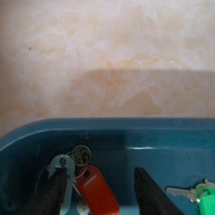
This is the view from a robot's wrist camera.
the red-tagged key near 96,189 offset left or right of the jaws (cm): left: 0.3
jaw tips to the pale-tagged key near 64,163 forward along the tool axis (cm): 1.3
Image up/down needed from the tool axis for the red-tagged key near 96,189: down
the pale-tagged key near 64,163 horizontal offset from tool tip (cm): left: 3.2
